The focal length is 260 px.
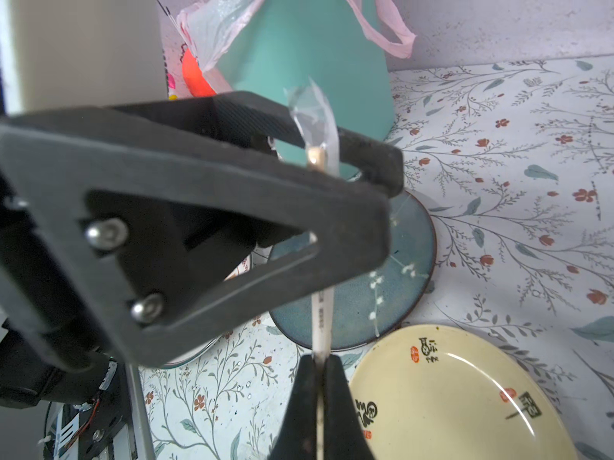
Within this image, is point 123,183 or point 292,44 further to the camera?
point 292,44

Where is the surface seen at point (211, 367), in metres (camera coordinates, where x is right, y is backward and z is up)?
(-0.120, -0.336, -0.162)

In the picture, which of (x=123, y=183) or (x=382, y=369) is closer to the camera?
(x=123, y=183)

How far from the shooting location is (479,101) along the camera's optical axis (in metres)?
0.38

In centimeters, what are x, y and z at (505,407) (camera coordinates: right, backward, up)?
(14.5, -18.1, -12.0)

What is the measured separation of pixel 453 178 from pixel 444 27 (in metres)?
0.34

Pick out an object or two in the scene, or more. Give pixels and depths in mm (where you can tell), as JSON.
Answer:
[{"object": "sleeve", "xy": [316, 115]}, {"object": "cream plate", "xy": [453, 394], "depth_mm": 201}, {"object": "bench", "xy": [553, 199], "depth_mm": 250}]

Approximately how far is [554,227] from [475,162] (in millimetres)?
118

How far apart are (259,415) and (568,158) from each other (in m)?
0.42

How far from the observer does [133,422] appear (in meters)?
0.35

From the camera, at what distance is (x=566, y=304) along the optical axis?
0.657ft

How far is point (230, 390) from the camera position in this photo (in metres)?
0.30

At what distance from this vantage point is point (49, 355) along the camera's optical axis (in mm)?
73

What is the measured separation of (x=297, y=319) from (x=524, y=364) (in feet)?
0.67

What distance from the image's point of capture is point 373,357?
9.21 inches

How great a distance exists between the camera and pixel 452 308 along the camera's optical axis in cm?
23.9

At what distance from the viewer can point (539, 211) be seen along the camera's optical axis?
0.820 ft

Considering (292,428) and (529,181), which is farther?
(529,181)
